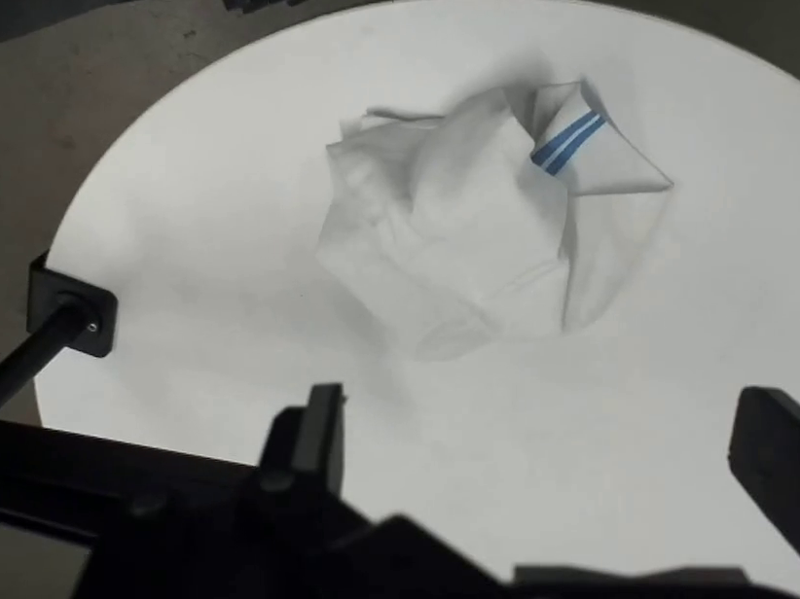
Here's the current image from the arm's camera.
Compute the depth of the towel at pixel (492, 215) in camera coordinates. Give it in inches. ~19.0 inches
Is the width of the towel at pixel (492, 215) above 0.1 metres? yes
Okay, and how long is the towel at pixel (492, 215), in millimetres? ~278 millimetres
